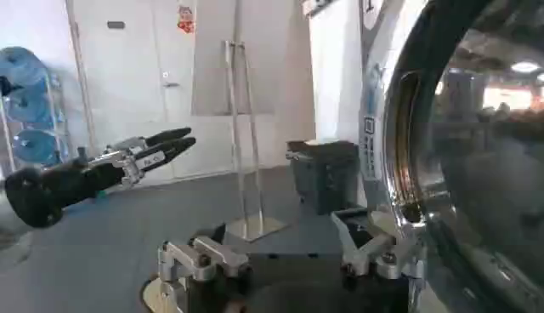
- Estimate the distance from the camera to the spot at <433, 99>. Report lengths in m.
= 0.40
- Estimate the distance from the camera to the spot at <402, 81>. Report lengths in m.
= 0.37
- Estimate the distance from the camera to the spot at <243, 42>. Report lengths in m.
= 1.44
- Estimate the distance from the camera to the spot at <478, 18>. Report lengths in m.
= 0.34
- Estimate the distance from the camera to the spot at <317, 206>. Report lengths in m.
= 1.78
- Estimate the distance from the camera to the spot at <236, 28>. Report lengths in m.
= 1.39
